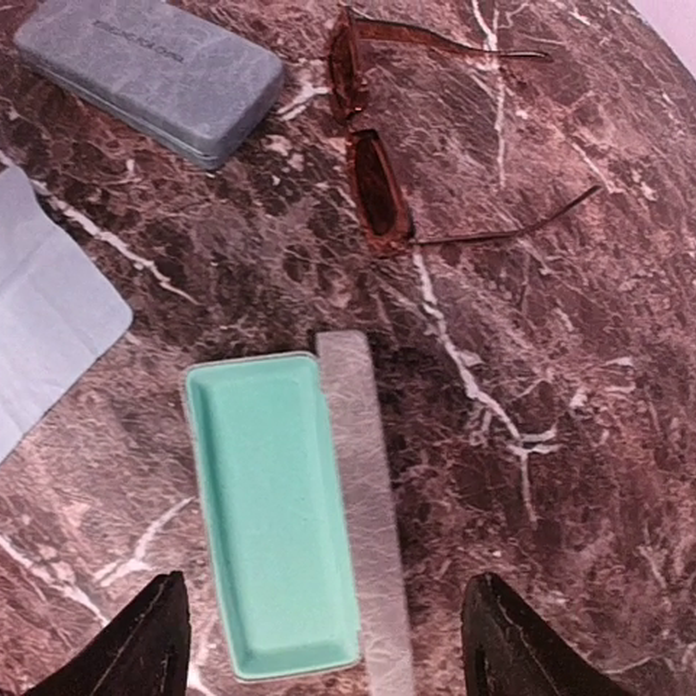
> In the image, to point at the blue-grey case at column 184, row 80, up or down for the end effector?
A) up
B) down
A
> Tell me the distance from the camera to the blue-grey case.
A) 13.7 centimetres
B) 22.0 centimetres
B
> If I wanted my jaws lined up with the blue-grey case, how far would I slide sideways?
A) right 7.2 centimetres
B) left 7.2 centimetres
B
